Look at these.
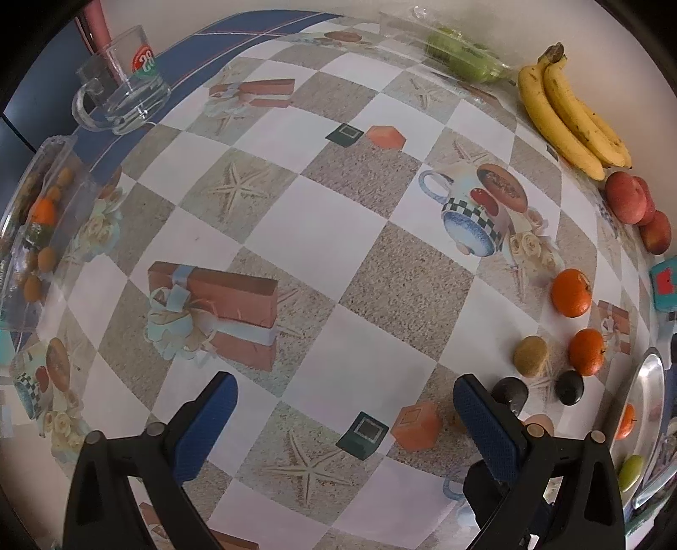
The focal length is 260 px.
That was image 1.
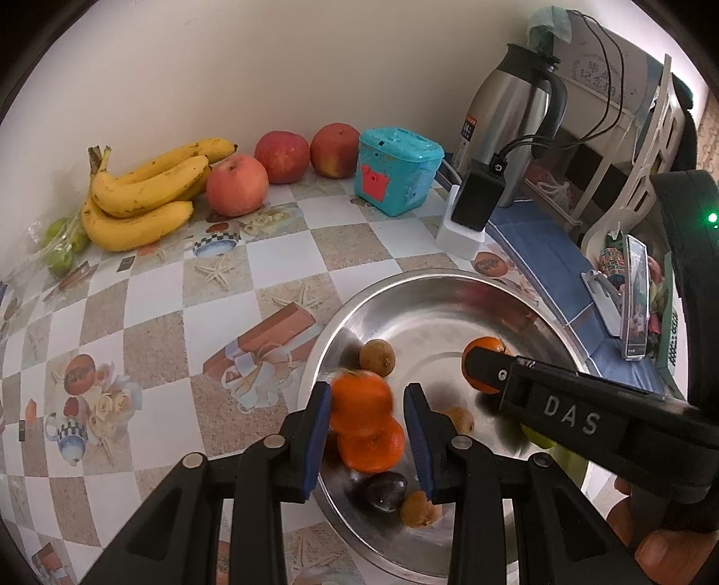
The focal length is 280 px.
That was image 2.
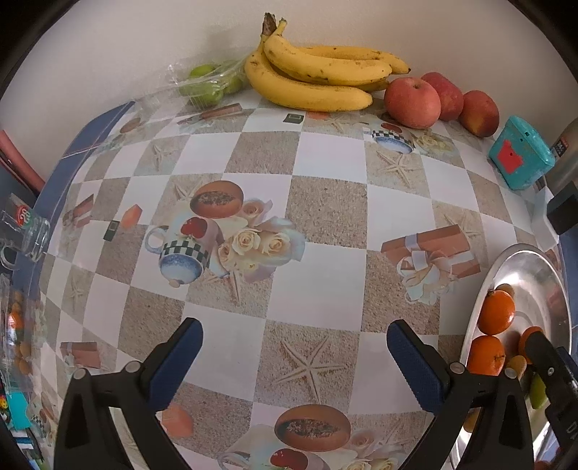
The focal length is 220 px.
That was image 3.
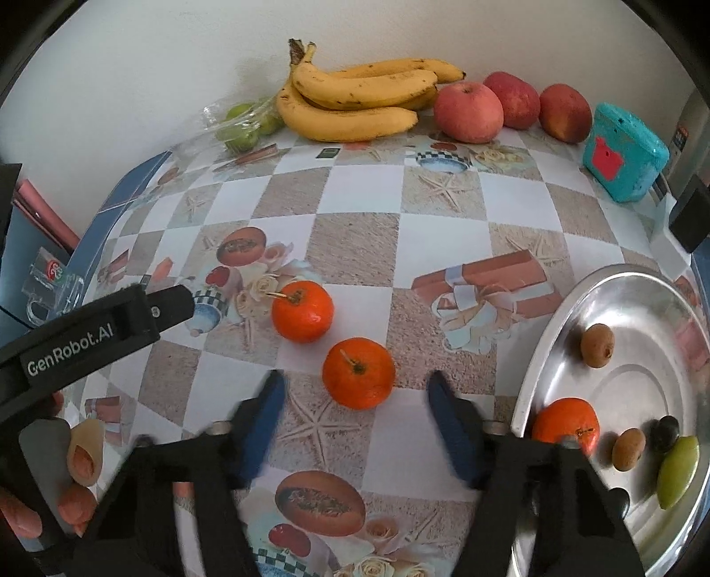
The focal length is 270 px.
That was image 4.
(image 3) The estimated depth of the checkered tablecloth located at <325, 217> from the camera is 6.8 inches.
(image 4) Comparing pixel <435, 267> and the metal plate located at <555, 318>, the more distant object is pixel <435, 267>.
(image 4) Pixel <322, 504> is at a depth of 4.8 inches.
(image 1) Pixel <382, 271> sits 5.8 inches from the camera.
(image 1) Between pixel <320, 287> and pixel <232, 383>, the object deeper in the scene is pixel <320, 287>.
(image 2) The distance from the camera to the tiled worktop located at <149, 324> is 7.2 inches.
